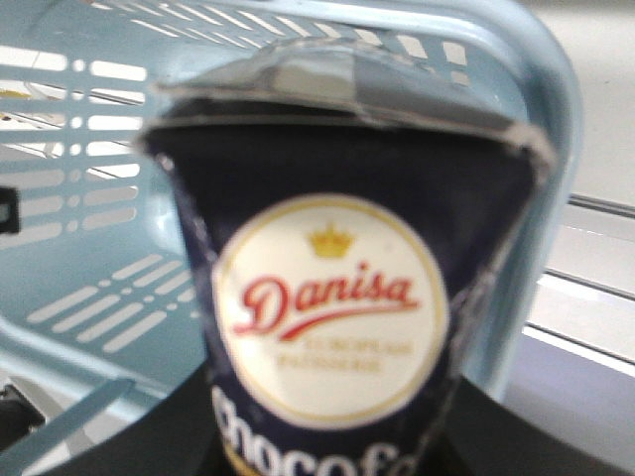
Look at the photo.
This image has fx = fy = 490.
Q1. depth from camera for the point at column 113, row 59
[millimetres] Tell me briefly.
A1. Roughly 318 mm.

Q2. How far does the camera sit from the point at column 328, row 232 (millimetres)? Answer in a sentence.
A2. The point at column 328, row 232 sits about 62 mm away.

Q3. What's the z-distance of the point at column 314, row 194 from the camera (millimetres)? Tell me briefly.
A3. Maybe 61 mm.

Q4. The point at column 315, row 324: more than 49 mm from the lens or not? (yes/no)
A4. yes

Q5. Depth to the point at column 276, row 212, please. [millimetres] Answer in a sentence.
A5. Its depth is about 62 mm.

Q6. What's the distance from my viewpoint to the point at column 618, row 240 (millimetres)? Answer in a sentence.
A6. The point at column 618, row 240 sits about 323 mm away.

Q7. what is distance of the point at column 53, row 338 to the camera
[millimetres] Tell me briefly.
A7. About 246 mm.

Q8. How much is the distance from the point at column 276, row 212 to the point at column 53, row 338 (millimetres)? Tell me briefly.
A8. Roughly 231 mm in a straight line.

